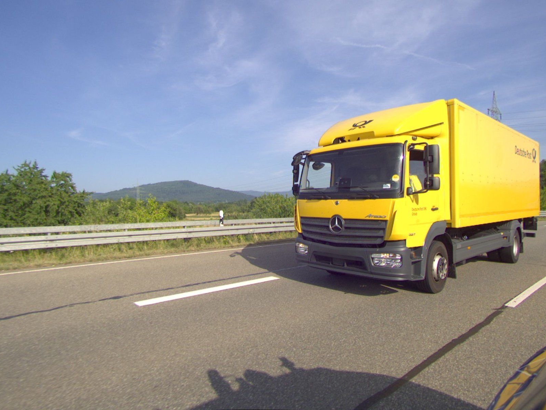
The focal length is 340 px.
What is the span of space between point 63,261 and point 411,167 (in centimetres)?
812

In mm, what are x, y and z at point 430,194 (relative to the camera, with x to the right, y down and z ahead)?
(2607, -167, 5758)

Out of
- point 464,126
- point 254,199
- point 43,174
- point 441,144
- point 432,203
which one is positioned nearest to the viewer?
point 441,144

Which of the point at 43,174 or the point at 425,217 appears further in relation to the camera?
the point at 43,174

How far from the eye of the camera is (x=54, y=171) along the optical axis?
40.2 m

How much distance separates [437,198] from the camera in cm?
591

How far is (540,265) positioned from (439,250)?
14.2ft

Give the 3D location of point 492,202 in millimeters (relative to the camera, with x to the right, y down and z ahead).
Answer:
(4676, -56, 7488)

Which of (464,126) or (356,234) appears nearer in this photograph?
(356,234)

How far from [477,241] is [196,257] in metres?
6.65

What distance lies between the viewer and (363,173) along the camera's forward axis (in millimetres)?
7354

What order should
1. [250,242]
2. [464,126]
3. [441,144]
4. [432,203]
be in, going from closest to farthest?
[441,144], [432,203], [464,126], [250,242]

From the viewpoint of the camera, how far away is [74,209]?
36.2 m

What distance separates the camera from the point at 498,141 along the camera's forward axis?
25.8 ft

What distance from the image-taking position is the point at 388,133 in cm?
594

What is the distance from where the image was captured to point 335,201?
6273 mm

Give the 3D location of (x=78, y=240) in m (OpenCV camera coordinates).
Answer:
(-5.18, 0.91, 8.77)

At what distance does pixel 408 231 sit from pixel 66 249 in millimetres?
8432

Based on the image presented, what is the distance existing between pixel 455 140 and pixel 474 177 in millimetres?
914

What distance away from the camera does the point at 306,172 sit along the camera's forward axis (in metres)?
7.34

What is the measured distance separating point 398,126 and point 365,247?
2.06 metres

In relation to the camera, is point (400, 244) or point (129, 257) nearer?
point (400, 244)

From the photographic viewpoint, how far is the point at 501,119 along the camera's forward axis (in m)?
7.93
